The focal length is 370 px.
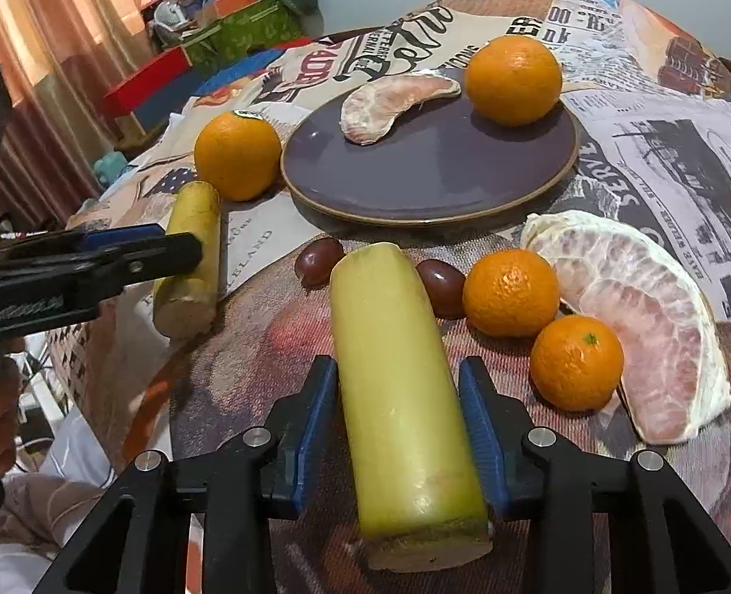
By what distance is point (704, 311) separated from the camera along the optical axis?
0.312ft

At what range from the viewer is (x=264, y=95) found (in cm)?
34.5

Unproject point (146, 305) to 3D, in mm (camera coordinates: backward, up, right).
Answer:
(-197, -7, -132)

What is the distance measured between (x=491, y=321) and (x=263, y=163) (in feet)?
0.56

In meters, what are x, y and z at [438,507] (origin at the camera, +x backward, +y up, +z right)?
(-0.076, -0.049, 0.016)

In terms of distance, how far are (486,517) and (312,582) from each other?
6.5 cm

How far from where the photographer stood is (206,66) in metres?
1.34

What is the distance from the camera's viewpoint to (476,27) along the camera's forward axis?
1.265ft

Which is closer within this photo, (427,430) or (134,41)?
(427,430)

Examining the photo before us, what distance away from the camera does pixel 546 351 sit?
0.360 ft

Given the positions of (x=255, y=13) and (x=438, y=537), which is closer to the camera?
(x=438, y=537)

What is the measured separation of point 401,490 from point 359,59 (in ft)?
1.43

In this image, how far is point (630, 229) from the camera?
12.5 cm

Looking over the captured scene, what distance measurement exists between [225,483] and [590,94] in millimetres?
321

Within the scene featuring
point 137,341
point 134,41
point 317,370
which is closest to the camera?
point 317,370

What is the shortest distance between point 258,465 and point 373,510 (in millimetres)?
31

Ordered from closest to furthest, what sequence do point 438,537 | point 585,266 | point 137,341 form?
point 438,537 → point 585,266 → point 137,341

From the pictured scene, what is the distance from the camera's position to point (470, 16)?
0.41 meters

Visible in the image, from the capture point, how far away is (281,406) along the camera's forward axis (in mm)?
94

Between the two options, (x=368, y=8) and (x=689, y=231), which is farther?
(x=368, y=8)

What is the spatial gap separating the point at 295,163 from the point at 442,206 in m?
0.10

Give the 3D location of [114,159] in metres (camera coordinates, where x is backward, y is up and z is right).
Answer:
(-1.292, 0.585, -1.128)

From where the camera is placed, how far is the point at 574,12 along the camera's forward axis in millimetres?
359
